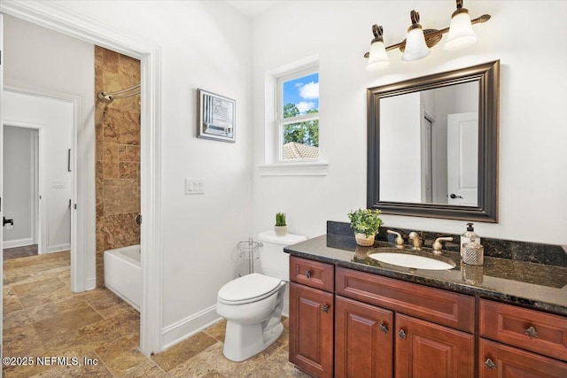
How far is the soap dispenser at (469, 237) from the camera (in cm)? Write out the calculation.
Endpoints: (471, 222), (461, 256)
True size ≈ 18.0 cm
Apparent size = sqrt((471 - 461)^2 + (256 - 222)^2) = 35 px
Focal length ≈ 270 px
Depth = focal length * true size / apparent size = 270 * 18.0 / 35 = 138.9 cm
